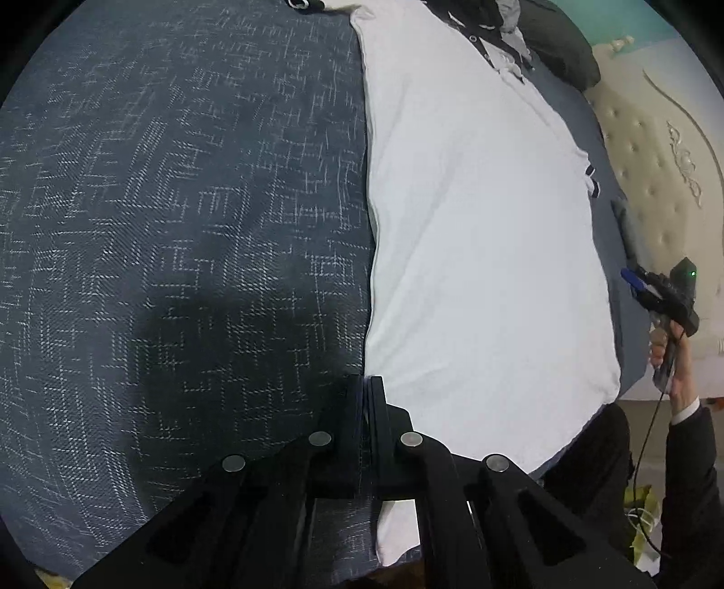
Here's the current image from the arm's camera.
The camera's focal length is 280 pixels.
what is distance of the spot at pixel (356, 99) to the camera 15.5 centimeters
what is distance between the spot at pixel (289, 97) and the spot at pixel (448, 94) 17.4 centimeters
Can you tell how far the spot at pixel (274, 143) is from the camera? 11.9 centimeters
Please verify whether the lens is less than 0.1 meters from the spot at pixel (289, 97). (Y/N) N
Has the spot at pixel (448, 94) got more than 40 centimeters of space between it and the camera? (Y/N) N
